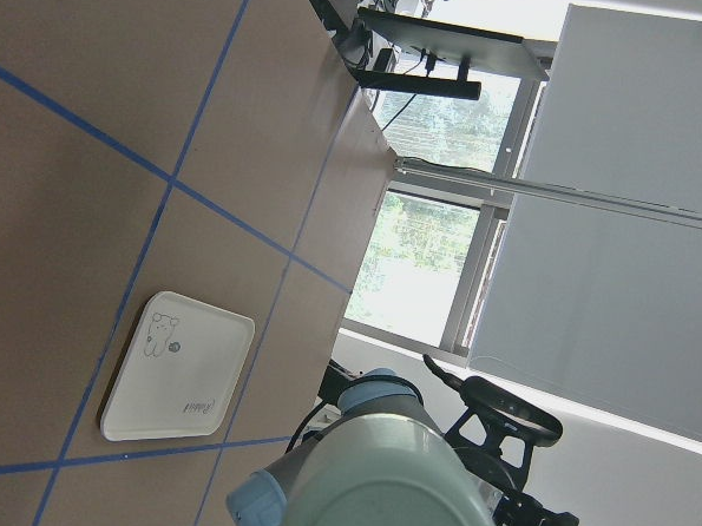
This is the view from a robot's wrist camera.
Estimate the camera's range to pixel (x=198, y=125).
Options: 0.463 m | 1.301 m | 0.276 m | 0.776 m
0.776 m
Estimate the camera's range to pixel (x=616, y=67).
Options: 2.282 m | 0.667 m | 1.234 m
2.282 m
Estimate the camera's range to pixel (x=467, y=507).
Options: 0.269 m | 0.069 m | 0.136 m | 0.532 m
0.136 m
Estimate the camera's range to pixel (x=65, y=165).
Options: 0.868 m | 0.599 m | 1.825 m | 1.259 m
0.599 m
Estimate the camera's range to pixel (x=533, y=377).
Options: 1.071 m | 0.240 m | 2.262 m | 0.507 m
2.262 m
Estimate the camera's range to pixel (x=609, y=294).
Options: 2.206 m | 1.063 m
2.206 m
